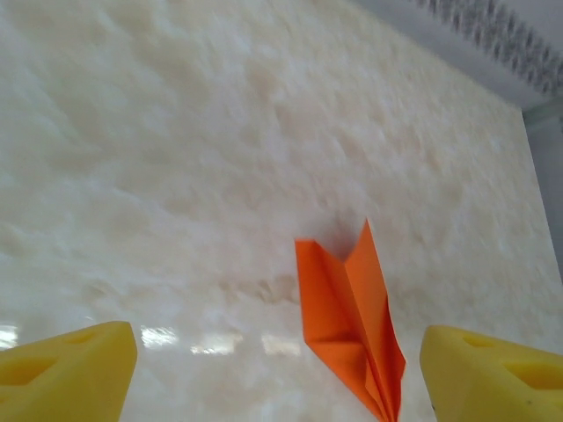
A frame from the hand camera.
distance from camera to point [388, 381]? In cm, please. 31.7 cm
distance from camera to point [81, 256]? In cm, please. 23.9 cm
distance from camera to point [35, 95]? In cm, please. 25.1 cm
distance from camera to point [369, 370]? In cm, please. 31.5 cm
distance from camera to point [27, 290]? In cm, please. 21.9 cm
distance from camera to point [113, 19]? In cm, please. 29.9 cm
